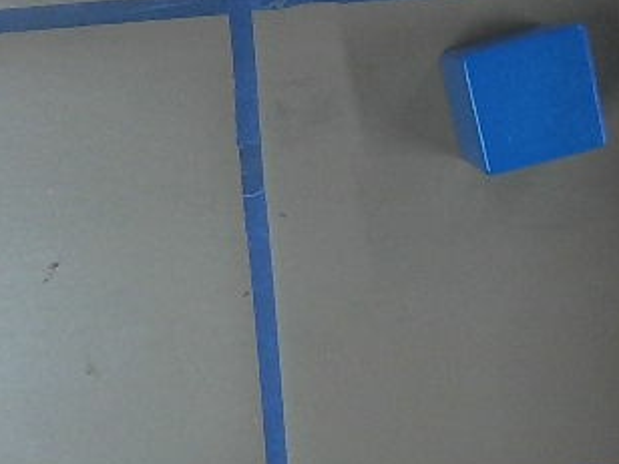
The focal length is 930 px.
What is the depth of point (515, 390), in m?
0.44
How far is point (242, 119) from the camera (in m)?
0.41
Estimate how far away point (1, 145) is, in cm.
41.4
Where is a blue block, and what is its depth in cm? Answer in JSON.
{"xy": [521, 93], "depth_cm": 36.1}
